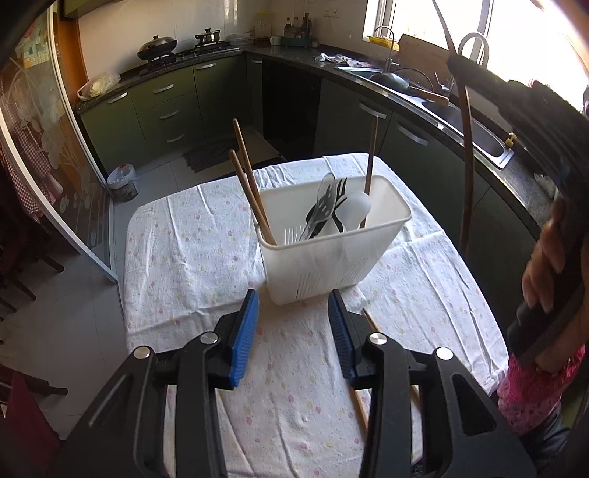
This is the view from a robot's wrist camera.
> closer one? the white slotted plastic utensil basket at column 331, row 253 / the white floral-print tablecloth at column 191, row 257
That's the white slotted plastic utensil basket.
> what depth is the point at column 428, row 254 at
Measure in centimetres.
Maybe 35.6 cm.
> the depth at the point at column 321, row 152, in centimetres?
Estimated at 111.6 cm.
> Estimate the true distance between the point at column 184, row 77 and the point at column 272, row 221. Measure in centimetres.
roughly 159.9 cm
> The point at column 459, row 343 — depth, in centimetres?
26.2 cm or so.
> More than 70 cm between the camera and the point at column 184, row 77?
yes
